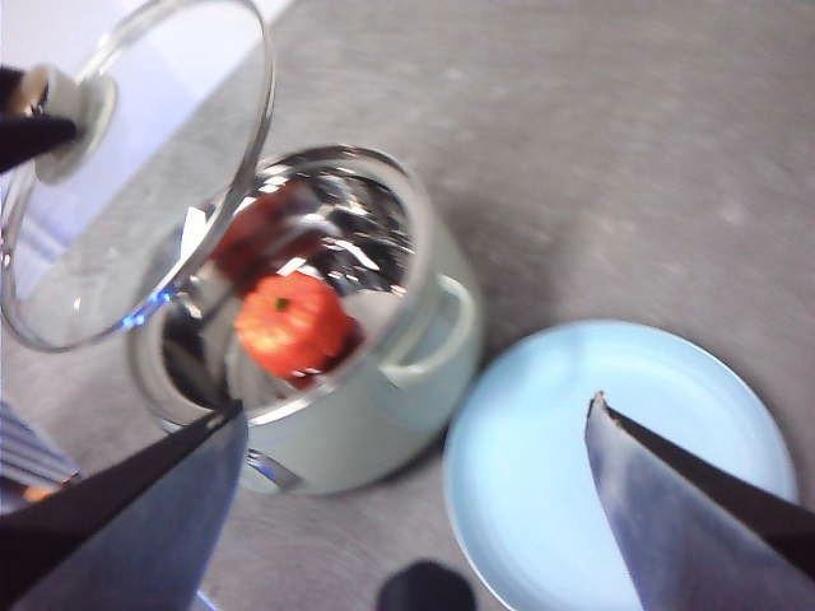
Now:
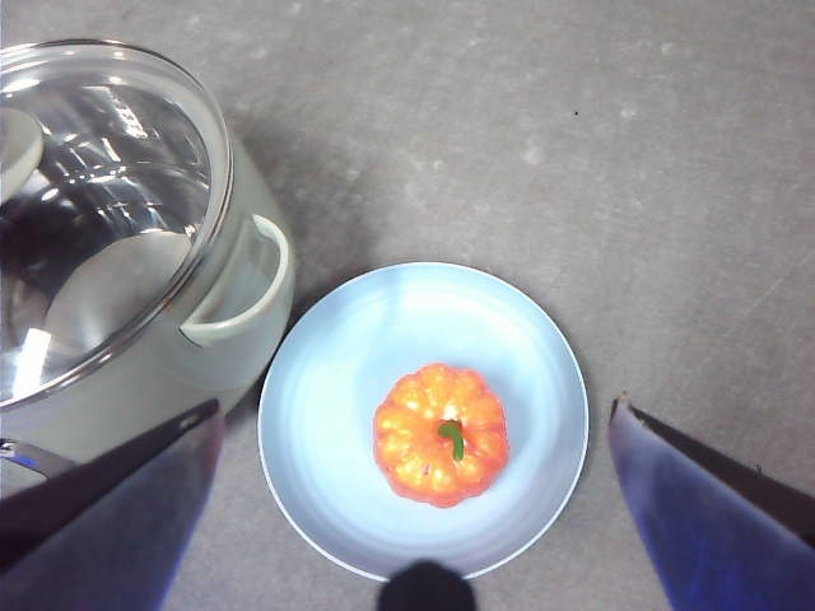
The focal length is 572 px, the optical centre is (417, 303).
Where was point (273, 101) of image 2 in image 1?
[474, 176]
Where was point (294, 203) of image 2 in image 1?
[488, 265]
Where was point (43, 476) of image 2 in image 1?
[277, 486]
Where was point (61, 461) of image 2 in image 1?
[289, 474]
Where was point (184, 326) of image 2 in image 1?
[385, 369]
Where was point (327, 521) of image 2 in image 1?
[503, 566]
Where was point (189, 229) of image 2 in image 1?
[395, 288]
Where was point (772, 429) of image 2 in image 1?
out of view
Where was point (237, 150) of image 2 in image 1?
[436, 222]
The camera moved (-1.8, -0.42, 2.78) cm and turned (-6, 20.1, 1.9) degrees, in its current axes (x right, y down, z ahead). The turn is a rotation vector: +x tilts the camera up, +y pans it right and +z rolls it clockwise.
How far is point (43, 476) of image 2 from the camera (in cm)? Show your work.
Match in image 1: (277, 486)
Lens distortion: small
With the camera's turn undone = (277, 486) rotated by (6, -20.1, -1.9) degrees = (49, 454)
Shift in y = 454 − 476 = -22 px
Pixels from centre = 454 − 303 = 151 px
Depth = (focal length × move down − pixels from centre × move ahead) ÷ shift = (572 × (-0.42) − 151 × 2.78) ÷ (-22) = (-240.24 − 419.78) ÷ (-22) = -660.02 ÷ (-22) = 30.0 cm
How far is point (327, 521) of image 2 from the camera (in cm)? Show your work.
Match in image 1: (503, 566)
Lens distortion: small
With the camera's turn undone = (503, 566) rotated by (6, -20.1, -1.9) degrees = (308, 498)
Shift in y = 498 − 521 = -23 px
Pixels from centre = 498 − 303 = 195 px
Depth = (focal length × move down − pixels from centre × move ahead) ÷ shift = (572 × (-0.42) − 195 × 2.78) ÷ (-23) = (-240.24 − 542.1) ÷ (-23) = -782.34 ÷ (-23) = 34.0 cm
